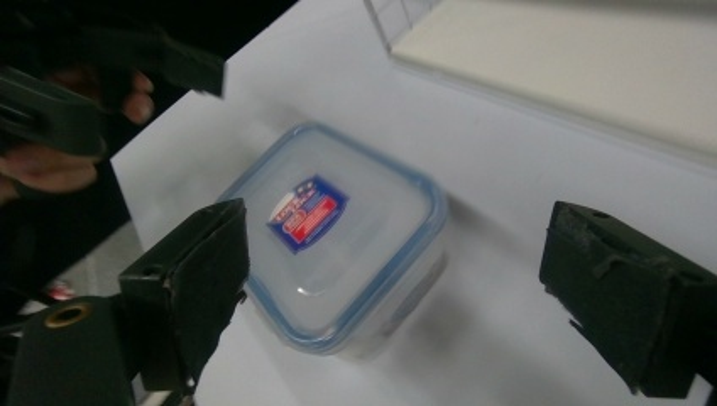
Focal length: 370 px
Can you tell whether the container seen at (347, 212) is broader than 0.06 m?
Yes.

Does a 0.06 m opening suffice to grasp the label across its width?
Yes.

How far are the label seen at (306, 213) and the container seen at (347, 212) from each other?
About 0.022 m.

